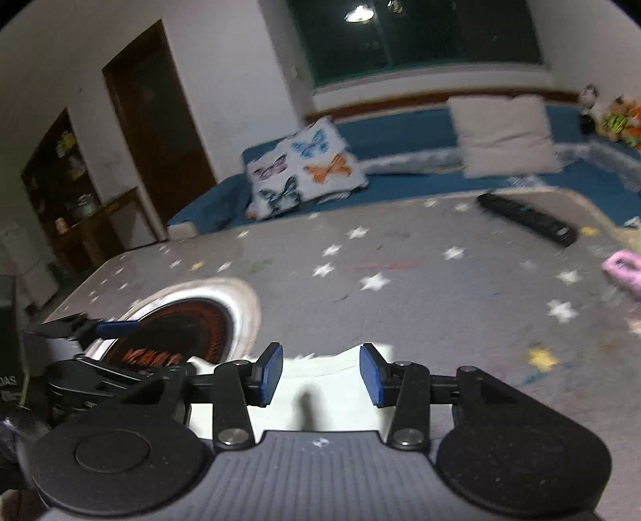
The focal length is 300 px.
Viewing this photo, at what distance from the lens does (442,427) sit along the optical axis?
0.495 ft

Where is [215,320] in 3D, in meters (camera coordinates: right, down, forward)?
(-0.127, 0.053, 0.342)

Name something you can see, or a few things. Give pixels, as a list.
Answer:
- dark box (10, 341)
- garment (320, 384)

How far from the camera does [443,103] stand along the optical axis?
5.301 feet

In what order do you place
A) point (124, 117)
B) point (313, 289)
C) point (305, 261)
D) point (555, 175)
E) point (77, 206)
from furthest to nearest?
point (77, 206) > point (124, 117) > point (555, 175) > point (305, 261) > point (313, 289)

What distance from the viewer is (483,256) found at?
290mm

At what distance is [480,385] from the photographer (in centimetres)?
7.4

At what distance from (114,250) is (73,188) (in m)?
1.14

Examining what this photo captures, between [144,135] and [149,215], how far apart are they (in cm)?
82.3

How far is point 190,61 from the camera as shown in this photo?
1.62 m

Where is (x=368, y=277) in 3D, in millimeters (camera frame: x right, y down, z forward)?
(52, 1, 321)

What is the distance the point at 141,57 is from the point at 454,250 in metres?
2.93

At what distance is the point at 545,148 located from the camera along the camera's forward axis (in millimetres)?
1142

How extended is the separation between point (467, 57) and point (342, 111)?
1229 millimetres

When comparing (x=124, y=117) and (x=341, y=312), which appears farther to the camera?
(x=124, y=117)

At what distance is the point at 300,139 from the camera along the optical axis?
158.4cm

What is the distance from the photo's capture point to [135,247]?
288.3 centimetres

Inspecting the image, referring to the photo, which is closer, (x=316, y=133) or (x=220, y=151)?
(x=316, y=133)
